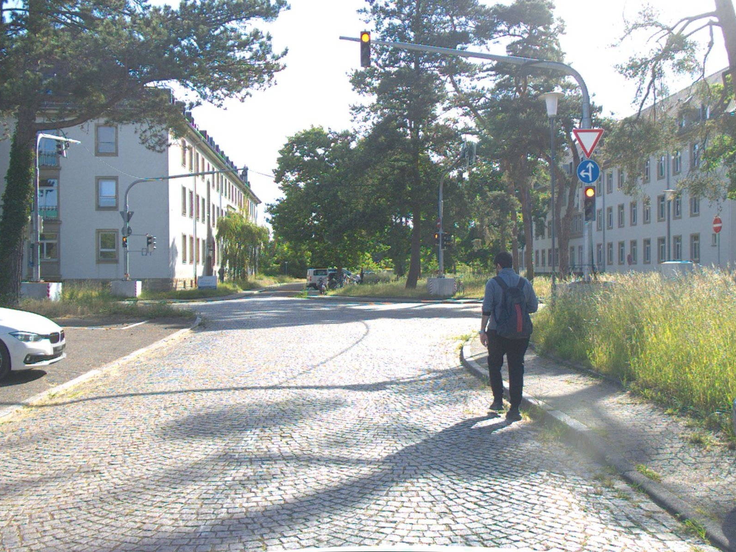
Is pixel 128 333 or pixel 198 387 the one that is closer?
pixel 198 387

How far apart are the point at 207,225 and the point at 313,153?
13057mm

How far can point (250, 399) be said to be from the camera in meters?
9.04

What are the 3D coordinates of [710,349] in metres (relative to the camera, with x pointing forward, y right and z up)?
(8.10, 3.76, -0.77)

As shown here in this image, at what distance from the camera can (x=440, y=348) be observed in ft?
51.0

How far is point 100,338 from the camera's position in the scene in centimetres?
1767

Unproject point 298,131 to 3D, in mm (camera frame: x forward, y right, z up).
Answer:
(62946, -5891, 11671)

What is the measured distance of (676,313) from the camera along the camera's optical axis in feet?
30.2

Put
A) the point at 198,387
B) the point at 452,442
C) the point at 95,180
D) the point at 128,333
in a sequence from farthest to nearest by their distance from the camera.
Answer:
the point at 95,180, the point at 128,333, the point at 198,387, the point at 452,442

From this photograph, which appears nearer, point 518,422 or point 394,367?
point 518,422

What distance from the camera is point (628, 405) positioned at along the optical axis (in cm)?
801

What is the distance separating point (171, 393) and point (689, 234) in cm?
5766

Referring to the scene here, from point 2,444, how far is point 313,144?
180 feet

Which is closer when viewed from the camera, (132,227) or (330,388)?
(330,388)

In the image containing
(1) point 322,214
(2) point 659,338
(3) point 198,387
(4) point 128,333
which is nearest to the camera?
(2) point 659,338

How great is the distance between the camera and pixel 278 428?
7.39 metres

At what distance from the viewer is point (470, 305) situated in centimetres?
3309

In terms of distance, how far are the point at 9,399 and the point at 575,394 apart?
7220mm

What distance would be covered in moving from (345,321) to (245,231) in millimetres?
49212

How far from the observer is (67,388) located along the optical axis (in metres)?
10.8

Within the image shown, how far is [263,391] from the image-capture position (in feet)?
31.9

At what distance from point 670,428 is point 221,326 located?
53.8ft

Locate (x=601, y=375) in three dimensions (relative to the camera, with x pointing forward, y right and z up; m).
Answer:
(10.00, 3.15, -1.28)
